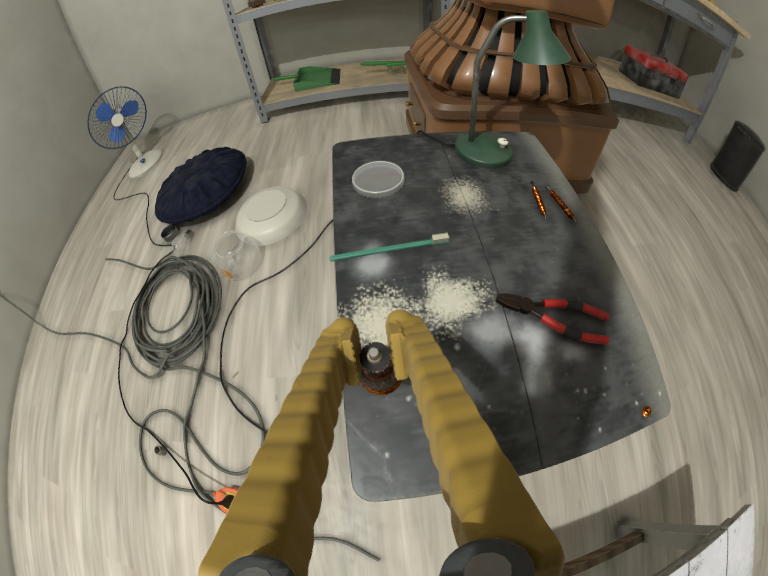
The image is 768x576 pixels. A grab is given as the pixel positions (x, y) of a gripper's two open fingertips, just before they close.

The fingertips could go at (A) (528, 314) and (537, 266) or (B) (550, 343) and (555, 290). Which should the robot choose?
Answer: B

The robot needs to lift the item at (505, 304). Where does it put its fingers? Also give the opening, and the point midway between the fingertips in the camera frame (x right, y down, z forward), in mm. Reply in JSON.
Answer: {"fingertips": [[552, 338], [554, 294]], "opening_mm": 71, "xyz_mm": [239, 39, 400]}

